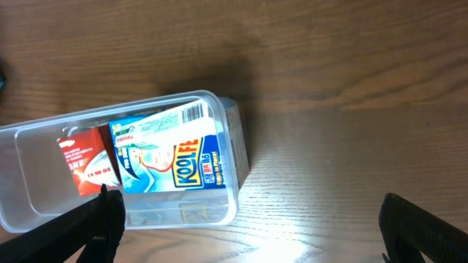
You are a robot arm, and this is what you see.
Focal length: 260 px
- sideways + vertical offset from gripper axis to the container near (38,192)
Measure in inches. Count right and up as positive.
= [-11.8, -6.8]
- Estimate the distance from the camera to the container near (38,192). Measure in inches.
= 14.1
